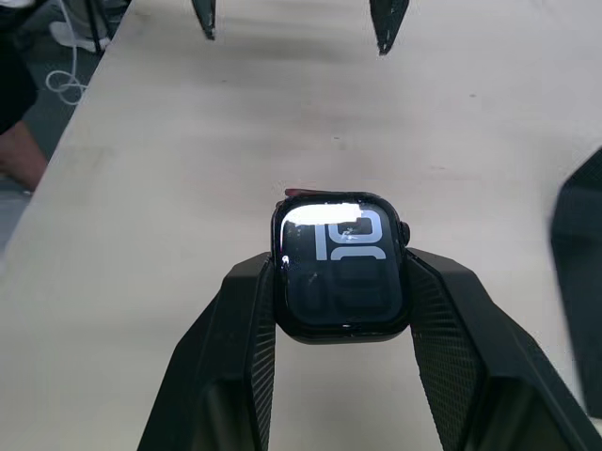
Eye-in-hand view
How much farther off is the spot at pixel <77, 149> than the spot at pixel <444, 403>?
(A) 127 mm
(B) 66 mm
A

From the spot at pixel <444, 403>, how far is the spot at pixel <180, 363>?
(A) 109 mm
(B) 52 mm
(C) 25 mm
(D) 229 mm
B

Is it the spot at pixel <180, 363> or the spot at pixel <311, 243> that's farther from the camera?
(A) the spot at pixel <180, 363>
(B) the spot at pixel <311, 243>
B

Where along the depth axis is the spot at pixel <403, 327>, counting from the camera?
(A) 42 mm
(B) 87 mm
B

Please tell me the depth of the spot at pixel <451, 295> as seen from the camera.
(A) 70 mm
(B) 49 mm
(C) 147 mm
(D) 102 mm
A

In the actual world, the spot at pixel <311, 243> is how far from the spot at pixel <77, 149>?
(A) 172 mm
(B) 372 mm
A

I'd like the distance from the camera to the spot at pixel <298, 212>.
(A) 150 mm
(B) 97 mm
B

